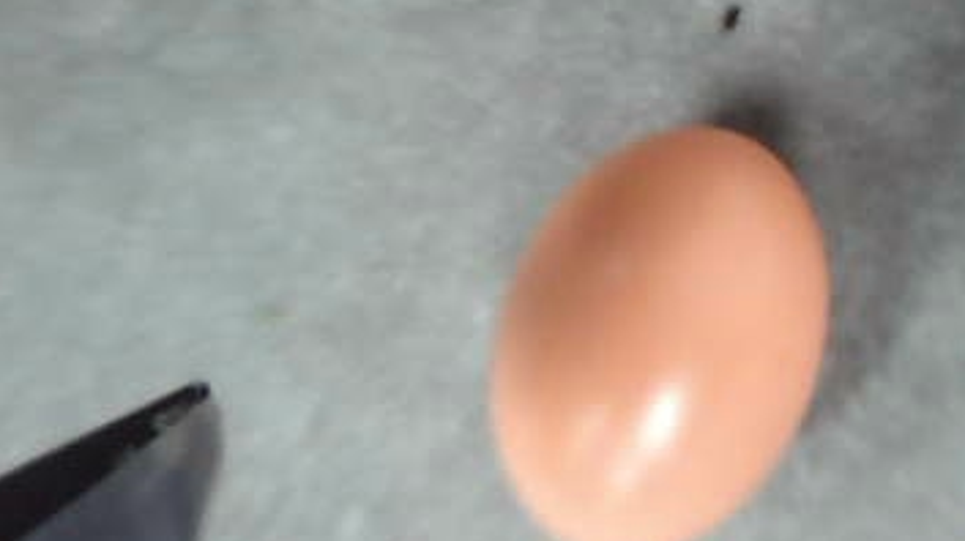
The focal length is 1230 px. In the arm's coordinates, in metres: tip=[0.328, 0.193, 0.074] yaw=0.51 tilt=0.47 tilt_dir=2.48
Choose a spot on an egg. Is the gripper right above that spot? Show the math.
Egg: pixel (665, 340)
Spot straight below the gripper: (691, 404)
Offset right in the image: about -0.003 m
Offset up in the image: about 0.007 m
Image right, in the arm's axes = (cos(yaw), sin(yaw)) = (cos(0.51), sin(0.51)) = (0.873, 0.488)
Image up, in the arm's axes = (-sin(yaw), cos(yaw)) = (-0.488, 0.873)
Move = offset right * image right + offset up * image up = -0.003 * (0.873, 0.488) + 0.007 * (-0.488, 0.873) = (-0.006, 0.005) m
New position = tip + move = (0.328, 0.193) + (-0.006, 0.005) = (0.322, 0.198) m
Distance to move = sqrt((-0.006)^2 + 0.005^2) = 0.008 m
Lined up (within 0.02 m)? 0.008 < 0.02, so yes
